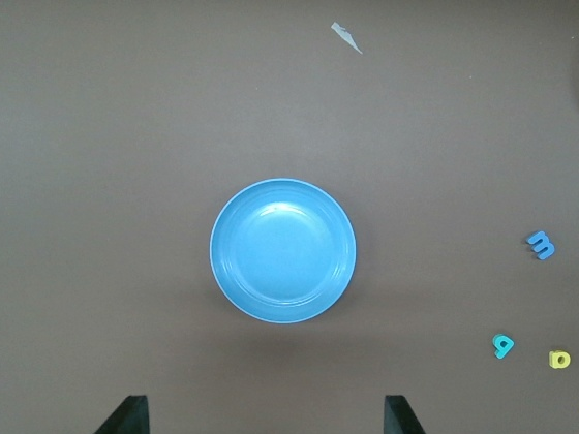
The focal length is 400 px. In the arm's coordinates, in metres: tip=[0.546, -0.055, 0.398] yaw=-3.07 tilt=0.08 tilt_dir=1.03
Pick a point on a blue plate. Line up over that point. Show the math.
Blue plate: at (282, 251)
Going straight down, the gripper lands at: (298, 253)
Error right in the image ≈ -0.022 m
Error up in the image ≈ 0.004 m
Image right, in the arm's axes = (cos(yaw), sin(yaw)) = (cos(-3.07), sin(-3.07)) = (-0.997, -0.072)
Image up, in the arm's axes = (-sin(yaw), cos(yaw)) = (0.072, -0.997)
Move = error right × image right + error up × image up = -0.022 × (-0.997, -0.072) + 0.004 × (0.072, -0.997) = (0.022, -0.002) m
Target = tip + move = (0.546, -0.055) + (0.022, -0.002) = (0.568, -0.057) m
Distance to move = √(0.022² + (-0.002)²) = 0.022 m
Lined up before moving (within 0.02 m)? 0.022 ≥ 0.02, so no
